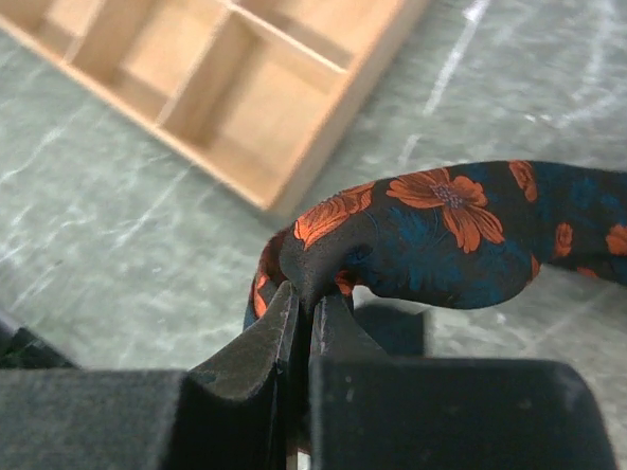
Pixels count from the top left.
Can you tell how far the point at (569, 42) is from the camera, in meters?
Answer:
About 0.318 meters.
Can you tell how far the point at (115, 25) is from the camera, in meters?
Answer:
About 0.404 meters.
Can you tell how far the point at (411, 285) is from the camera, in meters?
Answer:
About 0.157 meters.
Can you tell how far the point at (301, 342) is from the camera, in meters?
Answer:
About 0.093 meters.
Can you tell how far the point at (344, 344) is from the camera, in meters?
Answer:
About 0.090 meters.
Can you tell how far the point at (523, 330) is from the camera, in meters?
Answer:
About 0.316 meters.
